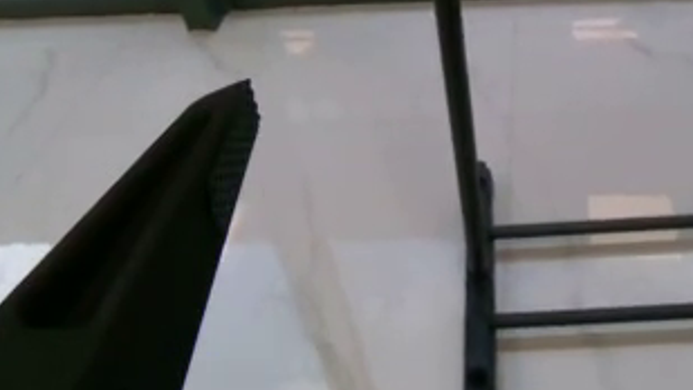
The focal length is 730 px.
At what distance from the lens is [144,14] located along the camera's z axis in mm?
1587

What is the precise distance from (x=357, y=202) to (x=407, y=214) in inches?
3.09

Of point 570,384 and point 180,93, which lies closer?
point 570,384

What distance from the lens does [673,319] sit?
0.828 m

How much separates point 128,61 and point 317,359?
0.809 meters

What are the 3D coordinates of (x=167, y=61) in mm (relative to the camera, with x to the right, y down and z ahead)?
(-332, -256, 1446)

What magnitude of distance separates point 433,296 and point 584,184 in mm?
275

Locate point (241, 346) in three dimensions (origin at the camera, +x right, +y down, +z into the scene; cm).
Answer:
(-12.2, 18.4, 95.4)

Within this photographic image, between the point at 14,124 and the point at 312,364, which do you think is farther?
the point at 14,124

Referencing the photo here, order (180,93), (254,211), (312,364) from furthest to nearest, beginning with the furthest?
1. (180,93)
2. (254,211)
3. (312,364)

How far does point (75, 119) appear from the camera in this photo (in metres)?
1.360

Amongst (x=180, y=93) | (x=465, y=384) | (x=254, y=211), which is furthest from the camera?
(x=180, y=93)

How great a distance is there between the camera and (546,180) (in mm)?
1030

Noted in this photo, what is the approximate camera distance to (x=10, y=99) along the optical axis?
1.445 metres

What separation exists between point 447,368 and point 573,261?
216 millimetres

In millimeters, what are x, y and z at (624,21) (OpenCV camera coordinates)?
(508, -316, 1256)

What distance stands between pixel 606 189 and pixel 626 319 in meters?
0.226

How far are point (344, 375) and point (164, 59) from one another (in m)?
0.802

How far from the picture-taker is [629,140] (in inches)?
41.26

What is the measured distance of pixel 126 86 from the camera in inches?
55.36

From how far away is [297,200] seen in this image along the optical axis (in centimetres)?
110.9

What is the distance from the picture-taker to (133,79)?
1421 millimetres

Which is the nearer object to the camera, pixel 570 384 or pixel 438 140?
pixel 570 384
